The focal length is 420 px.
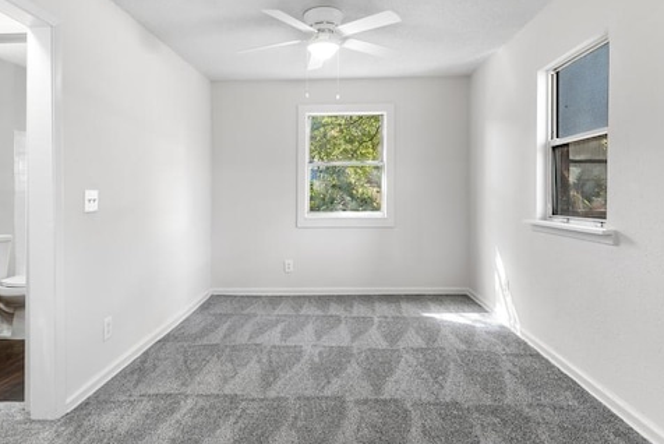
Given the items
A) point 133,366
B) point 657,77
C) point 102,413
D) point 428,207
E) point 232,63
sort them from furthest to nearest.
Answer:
point 428,207 → point 232,63 → point 133,366 → point 102,413 → point 657,77

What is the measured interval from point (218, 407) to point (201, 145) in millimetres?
2896

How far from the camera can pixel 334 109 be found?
15.6ft

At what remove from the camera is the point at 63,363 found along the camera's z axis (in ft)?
7.36

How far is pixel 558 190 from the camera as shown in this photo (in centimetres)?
299

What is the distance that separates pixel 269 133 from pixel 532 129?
2.78 meters

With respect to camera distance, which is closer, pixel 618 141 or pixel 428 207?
pixel 618 141

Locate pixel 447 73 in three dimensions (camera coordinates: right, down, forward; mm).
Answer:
(1259, -1635, 4521)

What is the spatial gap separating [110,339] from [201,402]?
0.83 metres

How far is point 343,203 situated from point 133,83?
264 cm

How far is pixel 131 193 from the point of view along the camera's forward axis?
295 cm

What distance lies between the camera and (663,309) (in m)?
1.92

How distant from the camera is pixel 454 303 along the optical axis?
4452 millimetres

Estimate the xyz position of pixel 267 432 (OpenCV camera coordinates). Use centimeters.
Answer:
(-31, 100, 209)

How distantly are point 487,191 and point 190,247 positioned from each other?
2.99 meters

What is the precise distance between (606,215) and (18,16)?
3.30 metres

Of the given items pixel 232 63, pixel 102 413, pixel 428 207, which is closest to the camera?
pixel 102 413

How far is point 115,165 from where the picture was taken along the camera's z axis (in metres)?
2.71

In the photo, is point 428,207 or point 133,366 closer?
point 133,366

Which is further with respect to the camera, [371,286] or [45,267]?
[371,286]

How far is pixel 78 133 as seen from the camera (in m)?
2.32

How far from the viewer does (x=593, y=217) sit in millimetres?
2581

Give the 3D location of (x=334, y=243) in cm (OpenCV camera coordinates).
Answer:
(2, 24, 485)
